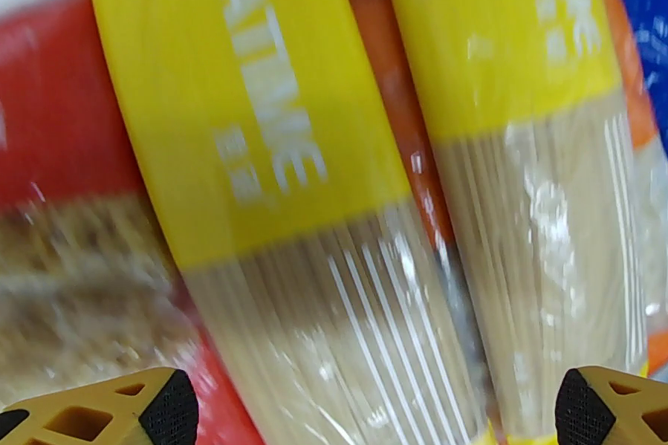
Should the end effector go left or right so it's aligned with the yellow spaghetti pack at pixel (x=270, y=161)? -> left
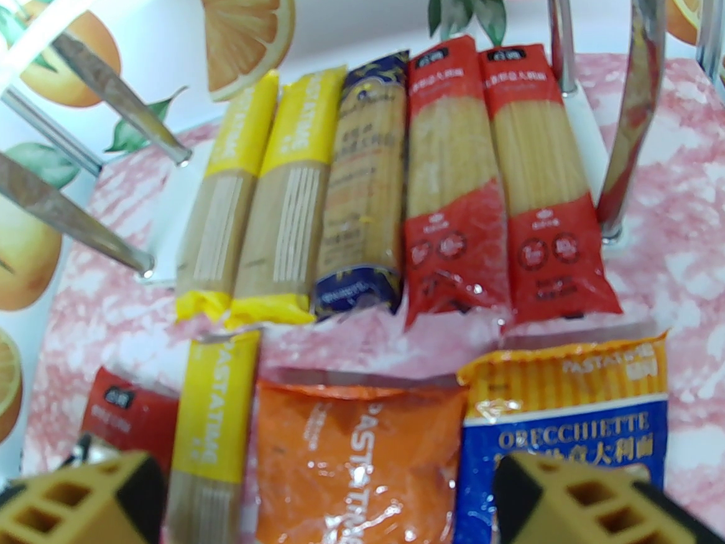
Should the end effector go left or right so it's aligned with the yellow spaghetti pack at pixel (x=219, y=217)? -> left
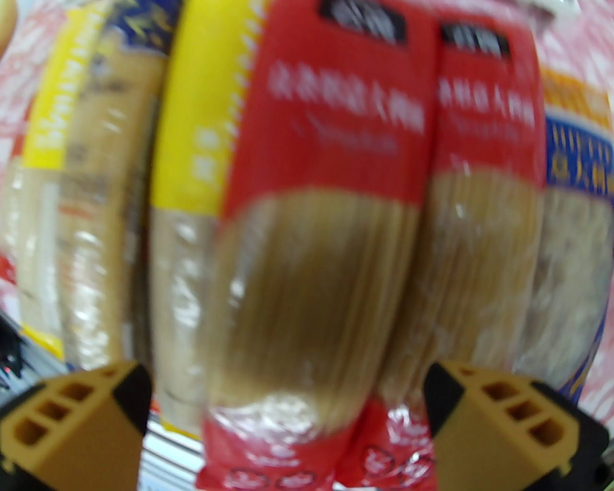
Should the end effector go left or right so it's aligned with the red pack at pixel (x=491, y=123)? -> right
